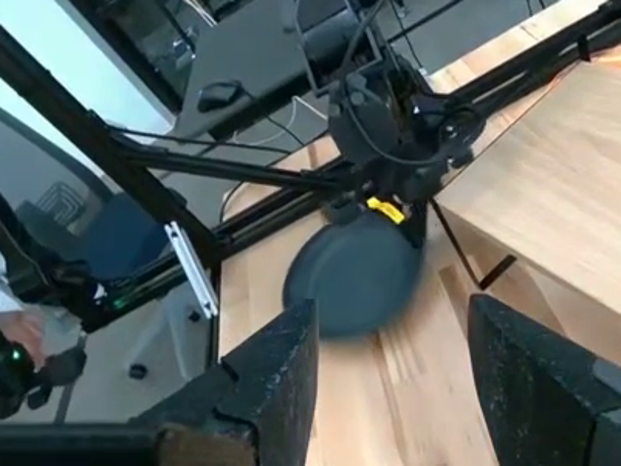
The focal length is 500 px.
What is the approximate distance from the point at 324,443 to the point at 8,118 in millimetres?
1865

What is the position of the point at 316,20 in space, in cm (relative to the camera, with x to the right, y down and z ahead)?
(0.7, -20.8, 49.1)

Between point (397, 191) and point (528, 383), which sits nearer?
point (528, 383)

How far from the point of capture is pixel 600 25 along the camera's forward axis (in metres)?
0.680

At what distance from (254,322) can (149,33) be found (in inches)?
134.99

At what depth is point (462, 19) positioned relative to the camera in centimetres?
271.2

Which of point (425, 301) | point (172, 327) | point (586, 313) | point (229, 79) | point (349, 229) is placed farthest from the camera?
point (172, 327)

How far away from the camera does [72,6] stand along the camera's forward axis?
10.972 ft

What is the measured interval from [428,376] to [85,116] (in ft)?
1.702

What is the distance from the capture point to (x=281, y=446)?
0.231ft

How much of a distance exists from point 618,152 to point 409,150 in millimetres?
188

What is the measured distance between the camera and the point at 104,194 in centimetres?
209.5

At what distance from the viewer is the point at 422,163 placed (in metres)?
0.478

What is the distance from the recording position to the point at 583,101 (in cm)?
41.6

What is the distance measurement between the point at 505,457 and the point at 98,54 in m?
3.922

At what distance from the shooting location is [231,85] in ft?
3.550

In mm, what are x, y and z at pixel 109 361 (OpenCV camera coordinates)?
(-909, 584, 2344)

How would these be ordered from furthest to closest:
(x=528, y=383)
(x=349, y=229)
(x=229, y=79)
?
(x=229, y=79), (x=349, y=229), (x=528, y=383)

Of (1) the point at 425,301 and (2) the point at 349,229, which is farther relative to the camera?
(2) the point at 349,229

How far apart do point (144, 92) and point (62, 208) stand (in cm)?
204.5

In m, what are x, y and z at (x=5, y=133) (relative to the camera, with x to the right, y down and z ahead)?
(-1.080, -0.352, 1.854)

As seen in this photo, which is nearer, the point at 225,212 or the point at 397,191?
the point at 397,191

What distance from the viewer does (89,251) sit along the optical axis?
1925 mm
